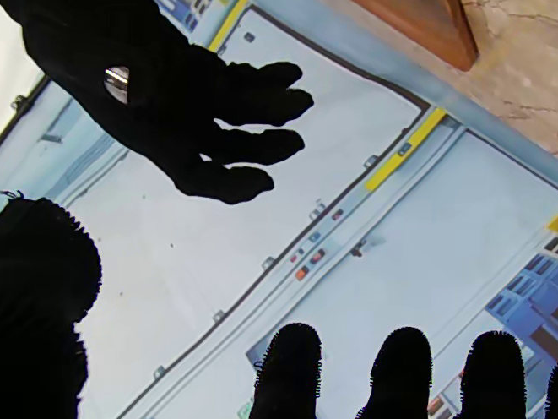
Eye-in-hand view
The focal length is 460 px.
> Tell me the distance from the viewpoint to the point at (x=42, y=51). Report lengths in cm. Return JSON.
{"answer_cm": 27.2}
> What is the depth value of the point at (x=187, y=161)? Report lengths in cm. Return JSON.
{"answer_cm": 28.6}
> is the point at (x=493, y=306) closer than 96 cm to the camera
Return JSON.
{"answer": true}
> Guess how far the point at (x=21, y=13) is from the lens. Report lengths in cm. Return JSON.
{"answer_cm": 27.6}
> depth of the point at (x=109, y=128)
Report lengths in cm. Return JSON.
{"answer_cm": 29.2}
